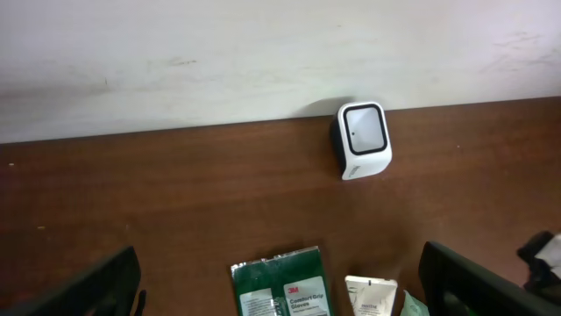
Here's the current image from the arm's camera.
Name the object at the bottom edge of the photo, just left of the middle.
It is a green and white 3M package of gloves.
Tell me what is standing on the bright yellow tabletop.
The tabletop is brown, not yellow; a white and black block-shaped object stands on it.
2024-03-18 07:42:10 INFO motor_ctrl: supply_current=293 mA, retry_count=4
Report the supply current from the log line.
293 mA
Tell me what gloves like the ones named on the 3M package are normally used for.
They are worn to protect the hands and improve grip while working.
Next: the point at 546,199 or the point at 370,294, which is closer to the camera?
point at 370,294
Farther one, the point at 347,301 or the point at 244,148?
point at 244,148
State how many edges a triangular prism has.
A triangular prism has nine edges.
